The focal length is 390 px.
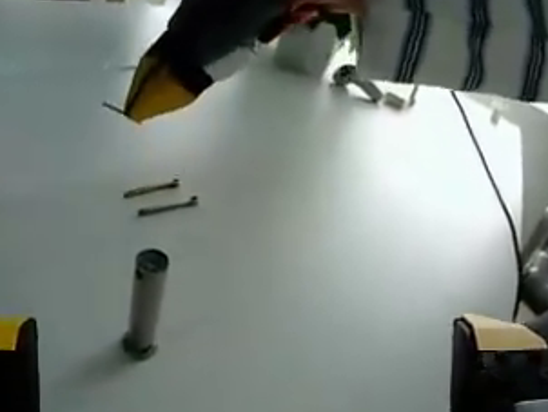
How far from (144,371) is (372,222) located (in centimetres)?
26.1

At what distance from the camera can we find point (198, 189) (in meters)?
0.32

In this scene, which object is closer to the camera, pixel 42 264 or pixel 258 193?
pixel 42 264

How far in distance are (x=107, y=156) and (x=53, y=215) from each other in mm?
94

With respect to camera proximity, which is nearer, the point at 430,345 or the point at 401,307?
the point at 430,345

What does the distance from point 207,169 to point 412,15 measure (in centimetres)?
22.1

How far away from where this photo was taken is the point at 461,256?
36.5 cm

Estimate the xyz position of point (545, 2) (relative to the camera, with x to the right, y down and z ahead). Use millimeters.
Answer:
(187, -125, 183)

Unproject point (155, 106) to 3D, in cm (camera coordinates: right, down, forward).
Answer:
(-8.1, -6.7, 24.7)

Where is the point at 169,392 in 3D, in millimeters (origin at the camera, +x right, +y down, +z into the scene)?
(-48, 92, 166)

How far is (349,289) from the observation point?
0.28 meters

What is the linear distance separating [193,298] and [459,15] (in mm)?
244

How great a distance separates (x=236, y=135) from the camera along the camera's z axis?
17.05 inches

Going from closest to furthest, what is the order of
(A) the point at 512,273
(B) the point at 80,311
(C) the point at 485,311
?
1. (B) the point at 80,311
2. (C) the point at 485,311
3. (A) the point at 512,273

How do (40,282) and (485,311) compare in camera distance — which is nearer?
(40,282)

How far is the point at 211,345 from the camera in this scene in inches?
7.82

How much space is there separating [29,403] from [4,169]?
24.1cm

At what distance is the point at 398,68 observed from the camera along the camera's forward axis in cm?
23.8

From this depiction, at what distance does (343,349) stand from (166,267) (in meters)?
0.13

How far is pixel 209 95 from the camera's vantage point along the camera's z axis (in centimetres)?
51.8

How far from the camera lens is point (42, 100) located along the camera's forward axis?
0.35m

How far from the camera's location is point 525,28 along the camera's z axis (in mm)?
195

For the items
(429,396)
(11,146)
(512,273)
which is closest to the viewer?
(429,396)
